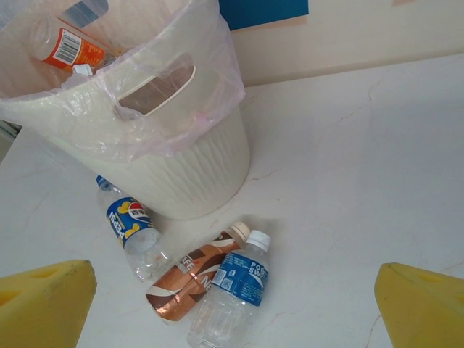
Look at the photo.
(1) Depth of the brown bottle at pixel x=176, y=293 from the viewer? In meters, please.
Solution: That's 0.358m.
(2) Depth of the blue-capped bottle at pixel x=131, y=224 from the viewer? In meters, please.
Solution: That's 0.432m.
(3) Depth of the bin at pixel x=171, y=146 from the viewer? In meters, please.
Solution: That's 0.277m.
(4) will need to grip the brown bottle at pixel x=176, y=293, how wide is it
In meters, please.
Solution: Close to 0.046m.
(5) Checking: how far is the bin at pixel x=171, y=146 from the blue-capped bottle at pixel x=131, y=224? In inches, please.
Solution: The distance is about 8.2in.
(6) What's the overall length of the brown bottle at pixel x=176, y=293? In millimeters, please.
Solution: Somewhere around 163mm.
